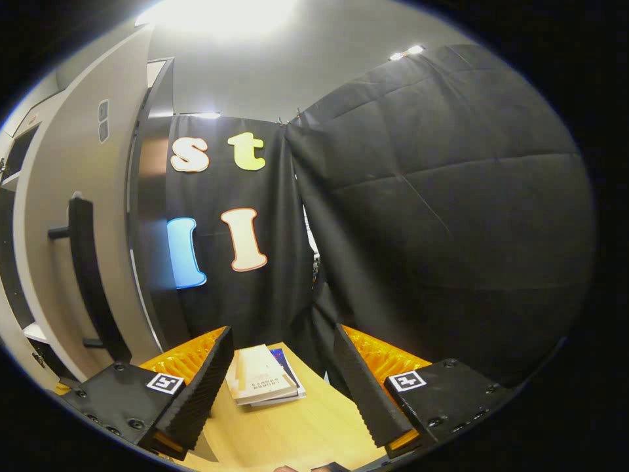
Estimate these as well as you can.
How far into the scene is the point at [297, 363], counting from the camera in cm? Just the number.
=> 66.2
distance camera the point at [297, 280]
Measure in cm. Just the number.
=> 96.2
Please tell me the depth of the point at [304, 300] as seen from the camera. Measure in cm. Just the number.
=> 96.8
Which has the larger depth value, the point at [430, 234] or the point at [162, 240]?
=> point at [430, 234]
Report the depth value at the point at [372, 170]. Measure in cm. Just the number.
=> 62.7
